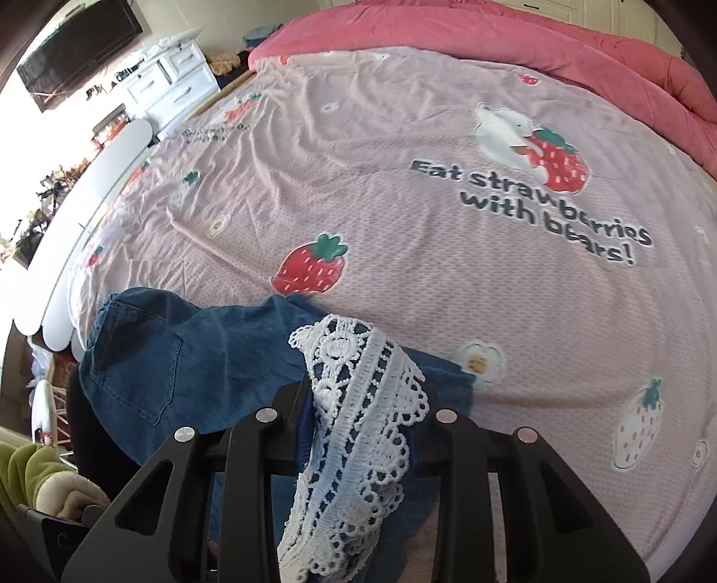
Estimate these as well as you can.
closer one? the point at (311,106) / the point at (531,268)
the point at (531,268)
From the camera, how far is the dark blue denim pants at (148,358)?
0.204m
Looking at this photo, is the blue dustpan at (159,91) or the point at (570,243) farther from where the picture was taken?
no blue dustpan in view
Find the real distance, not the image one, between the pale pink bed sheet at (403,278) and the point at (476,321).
0.064m
